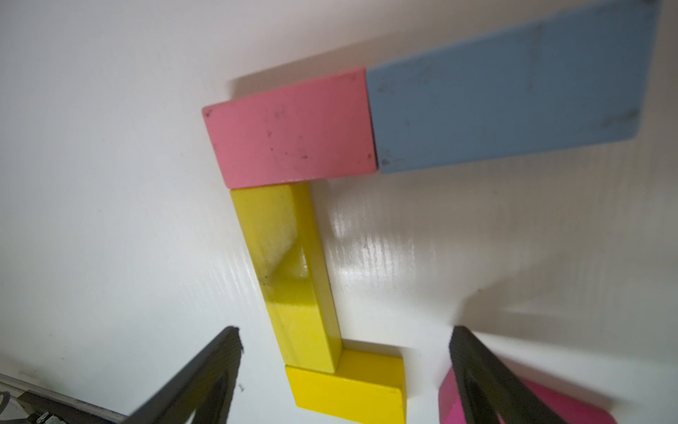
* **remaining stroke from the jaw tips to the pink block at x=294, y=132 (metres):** 0.017
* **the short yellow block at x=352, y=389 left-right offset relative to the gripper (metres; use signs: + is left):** -0.005
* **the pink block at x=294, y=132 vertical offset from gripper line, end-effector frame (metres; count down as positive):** -0.074
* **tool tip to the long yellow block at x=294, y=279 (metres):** 0.031
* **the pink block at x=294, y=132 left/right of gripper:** left
